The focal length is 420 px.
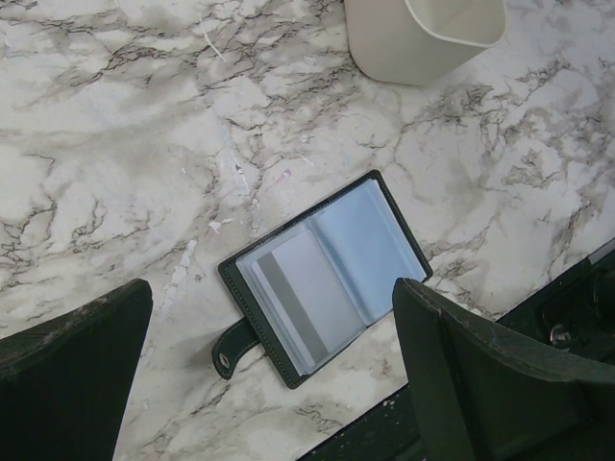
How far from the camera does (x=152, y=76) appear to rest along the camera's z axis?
285 mm

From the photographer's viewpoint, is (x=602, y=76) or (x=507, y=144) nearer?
(x=507, y=144)

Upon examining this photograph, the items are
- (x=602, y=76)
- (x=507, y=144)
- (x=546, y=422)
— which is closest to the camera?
(x=546, y=422)

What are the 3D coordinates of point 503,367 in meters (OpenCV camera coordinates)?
(0.036, 0.025, 0.077)

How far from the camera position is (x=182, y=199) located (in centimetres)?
28.2

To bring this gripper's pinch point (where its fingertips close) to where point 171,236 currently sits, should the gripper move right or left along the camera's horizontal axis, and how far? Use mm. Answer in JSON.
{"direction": "left", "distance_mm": 79}

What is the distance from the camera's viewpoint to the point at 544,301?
0.424m

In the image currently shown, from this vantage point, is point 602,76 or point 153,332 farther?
point 602,76

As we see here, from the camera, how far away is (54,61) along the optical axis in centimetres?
26.0

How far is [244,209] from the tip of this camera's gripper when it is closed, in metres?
0.160

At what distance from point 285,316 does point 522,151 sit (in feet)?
1.033

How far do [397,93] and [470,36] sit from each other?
7.5cm

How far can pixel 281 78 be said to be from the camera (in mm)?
329

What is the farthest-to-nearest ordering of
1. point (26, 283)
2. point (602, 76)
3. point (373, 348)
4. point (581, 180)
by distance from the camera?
point (602, 76) → point (581, 180) → point (373, 348) → point (26, 283)

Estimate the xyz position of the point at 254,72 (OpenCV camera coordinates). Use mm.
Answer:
(-41, -121, 319)

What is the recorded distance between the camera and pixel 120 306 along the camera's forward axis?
118 millimetres

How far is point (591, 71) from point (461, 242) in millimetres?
317

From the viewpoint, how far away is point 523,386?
7.0 centimetres

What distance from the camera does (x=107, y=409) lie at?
10.9cm

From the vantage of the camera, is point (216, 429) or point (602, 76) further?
point (602, 76)

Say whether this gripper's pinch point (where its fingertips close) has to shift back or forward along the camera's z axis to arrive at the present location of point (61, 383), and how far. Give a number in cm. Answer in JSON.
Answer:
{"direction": "back", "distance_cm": 6.2}

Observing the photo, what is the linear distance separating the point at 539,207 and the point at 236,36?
0.343 meters

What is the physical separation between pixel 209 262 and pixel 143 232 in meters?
0.047

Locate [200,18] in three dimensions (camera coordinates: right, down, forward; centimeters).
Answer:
(-8.0, -15.7, 30.6)

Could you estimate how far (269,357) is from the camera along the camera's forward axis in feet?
0.964

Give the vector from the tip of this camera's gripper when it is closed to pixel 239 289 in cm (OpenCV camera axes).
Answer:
(-3.5, 2.0, 13.7)

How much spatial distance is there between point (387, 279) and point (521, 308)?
0.543 feet
